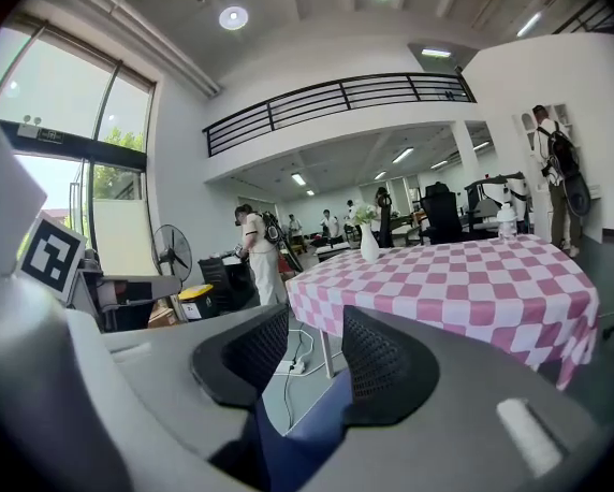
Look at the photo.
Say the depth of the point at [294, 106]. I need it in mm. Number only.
2250
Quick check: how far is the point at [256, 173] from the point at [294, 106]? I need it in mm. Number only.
1650
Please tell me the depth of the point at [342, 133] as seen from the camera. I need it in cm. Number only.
209.9
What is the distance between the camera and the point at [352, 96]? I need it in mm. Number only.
2063
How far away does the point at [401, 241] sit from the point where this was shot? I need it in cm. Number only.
249.3
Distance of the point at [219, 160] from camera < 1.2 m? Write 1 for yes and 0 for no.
0
